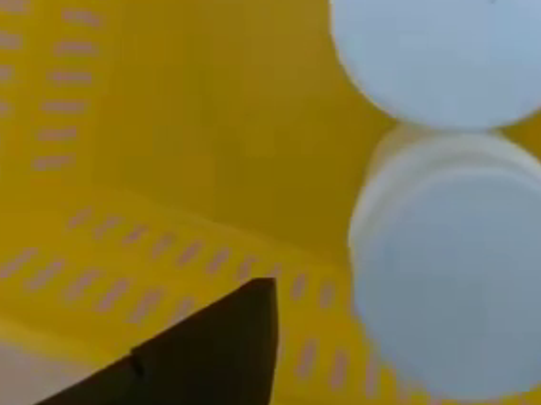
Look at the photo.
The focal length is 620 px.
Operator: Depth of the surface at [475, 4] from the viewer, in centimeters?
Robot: roughly 6.8 cm
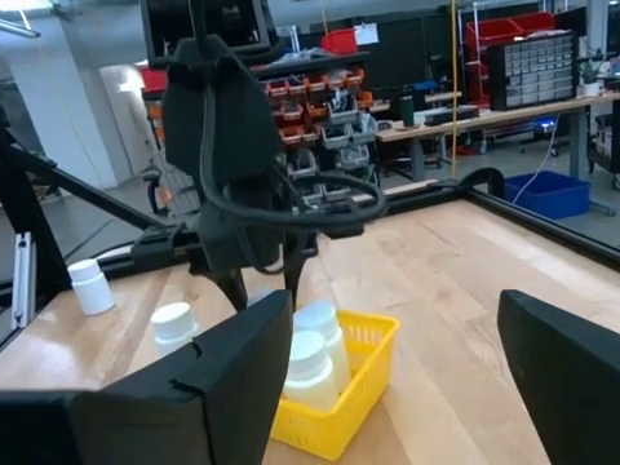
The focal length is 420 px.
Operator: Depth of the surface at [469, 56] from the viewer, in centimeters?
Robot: roughly 346.6 cm
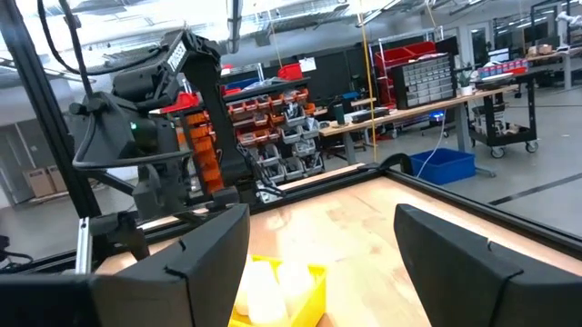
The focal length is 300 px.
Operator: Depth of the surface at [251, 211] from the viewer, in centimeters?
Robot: roughly 70.5 cm
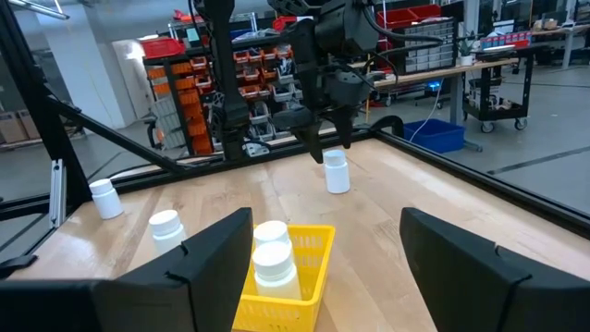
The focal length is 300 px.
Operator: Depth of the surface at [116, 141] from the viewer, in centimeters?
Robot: roughly 64.0 cm
